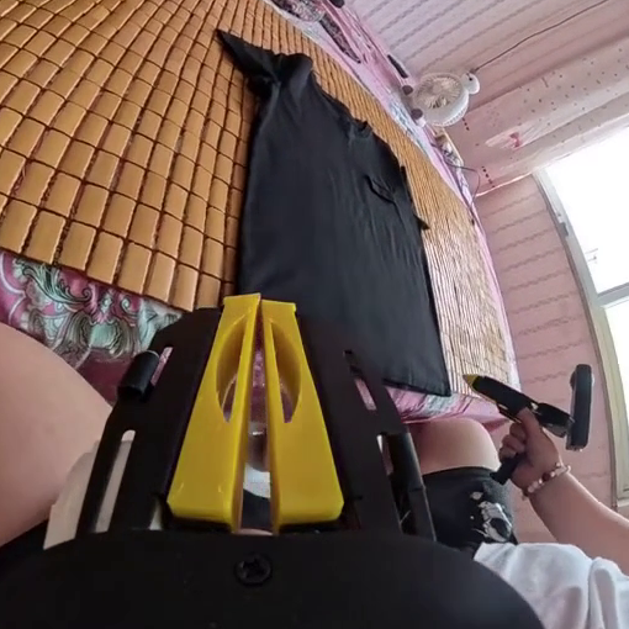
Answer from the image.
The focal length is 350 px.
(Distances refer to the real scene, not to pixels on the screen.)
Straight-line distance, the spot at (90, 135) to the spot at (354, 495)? around 34cm
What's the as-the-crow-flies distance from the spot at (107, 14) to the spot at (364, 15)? around 186cm
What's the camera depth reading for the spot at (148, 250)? around 26cm
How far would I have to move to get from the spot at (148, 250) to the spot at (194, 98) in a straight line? around 23cm
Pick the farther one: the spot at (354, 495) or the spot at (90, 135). the spot at (90, 135)
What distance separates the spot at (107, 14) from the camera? around 28cm
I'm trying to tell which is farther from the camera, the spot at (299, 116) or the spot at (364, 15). the spot at (364, 15)
